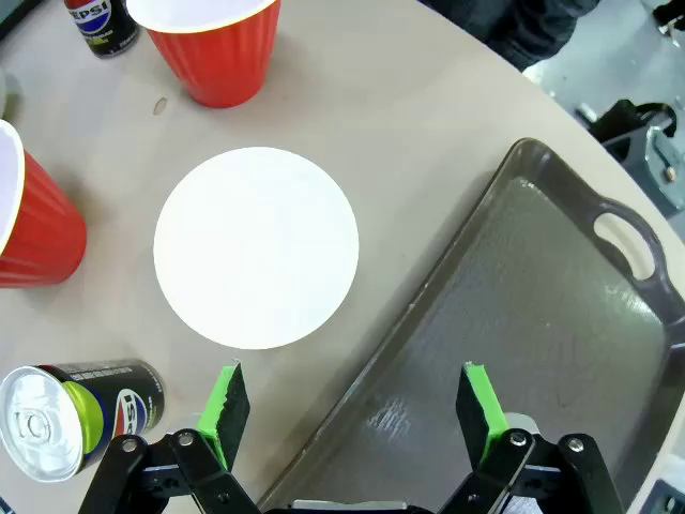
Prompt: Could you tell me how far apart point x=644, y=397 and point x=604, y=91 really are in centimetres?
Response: 136.7 cm.

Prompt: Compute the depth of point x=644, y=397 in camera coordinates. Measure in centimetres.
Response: 27.1 cm.

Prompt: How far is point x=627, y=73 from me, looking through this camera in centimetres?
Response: 119.9 cm.

